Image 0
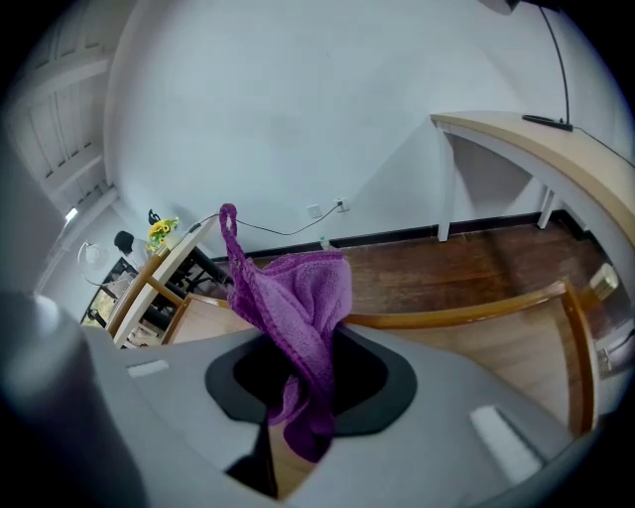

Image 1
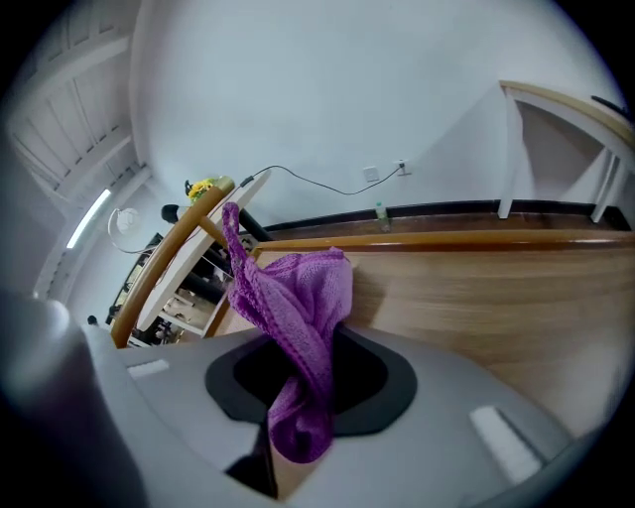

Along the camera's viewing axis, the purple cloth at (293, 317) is 7.6 cm out.
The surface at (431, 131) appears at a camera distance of 47.6 cm.
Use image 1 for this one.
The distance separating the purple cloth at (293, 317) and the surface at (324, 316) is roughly 2.2 cm.
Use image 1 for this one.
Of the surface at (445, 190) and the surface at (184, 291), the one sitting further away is the surface at (184, 291).
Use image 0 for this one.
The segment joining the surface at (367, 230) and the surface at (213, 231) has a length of 160.8 cm.
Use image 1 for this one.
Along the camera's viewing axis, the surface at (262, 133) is 82.0 cm out.
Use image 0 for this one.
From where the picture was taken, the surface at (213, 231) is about 148.9 cm away.
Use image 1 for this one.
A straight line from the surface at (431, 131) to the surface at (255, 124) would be 102.3 cm long.
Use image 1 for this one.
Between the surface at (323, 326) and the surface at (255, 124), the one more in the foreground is the surface at (323, 326).
